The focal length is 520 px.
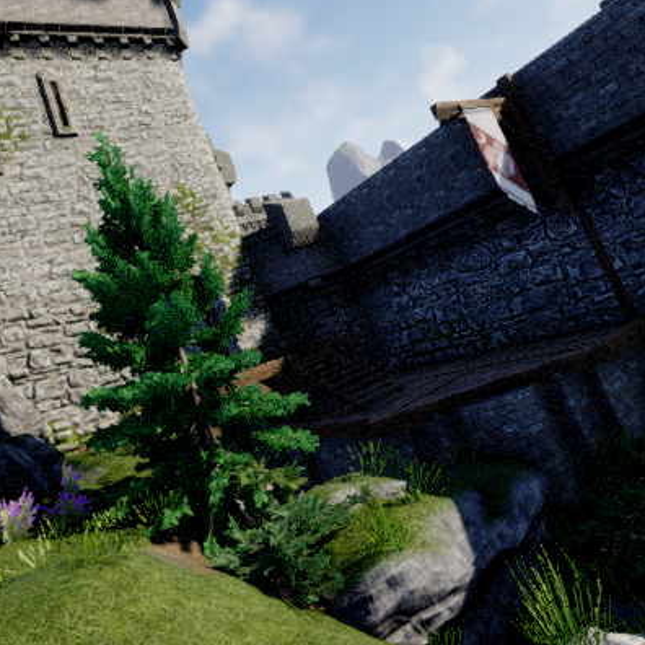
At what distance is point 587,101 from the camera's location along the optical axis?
12534 mm

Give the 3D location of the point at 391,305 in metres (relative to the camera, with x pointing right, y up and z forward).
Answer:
(2.58, 0.83, 20.38)

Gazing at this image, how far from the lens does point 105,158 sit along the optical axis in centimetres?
1008

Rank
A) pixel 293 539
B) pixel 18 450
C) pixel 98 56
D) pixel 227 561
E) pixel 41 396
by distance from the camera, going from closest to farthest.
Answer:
pixel 293 539, pixel 227 561, pixel 18 450, pixel 41 396, pixel 98 56

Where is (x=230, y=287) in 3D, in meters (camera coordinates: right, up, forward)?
(-3.54, 1.45, 19.53)

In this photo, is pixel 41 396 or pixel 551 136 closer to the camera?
pixel 551 136

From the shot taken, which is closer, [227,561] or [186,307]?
[227,561]

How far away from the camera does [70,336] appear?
15.8 metres

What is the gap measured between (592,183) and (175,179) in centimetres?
1388

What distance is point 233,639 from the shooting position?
5.77 meters

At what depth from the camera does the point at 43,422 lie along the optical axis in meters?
11.9

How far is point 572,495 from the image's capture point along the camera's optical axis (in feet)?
39.8

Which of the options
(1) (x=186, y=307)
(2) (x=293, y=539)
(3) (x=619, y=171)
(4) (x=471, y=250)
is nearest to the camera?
(2) (x=293, y=539)

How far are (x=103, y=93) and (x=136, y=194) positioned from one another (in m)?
11.6

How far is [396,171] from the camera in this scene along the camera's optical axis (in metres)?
17.5

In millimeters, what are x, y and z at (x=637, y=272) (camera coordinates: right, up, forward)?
(7738, 1365, 13516)

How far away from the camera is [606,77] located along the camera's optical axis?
1205 cm

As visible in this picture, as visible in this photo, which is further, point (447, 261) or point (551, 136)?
point (447, 261)

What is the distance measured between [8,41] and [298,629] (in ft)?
65.6

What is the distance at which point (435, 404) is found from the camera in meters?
12.7

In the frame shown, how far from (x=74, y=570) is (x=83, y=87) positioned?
17776mm

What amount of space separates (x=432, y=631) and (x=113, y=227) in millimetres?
8387

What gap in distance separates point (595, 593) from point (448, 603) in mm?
3138
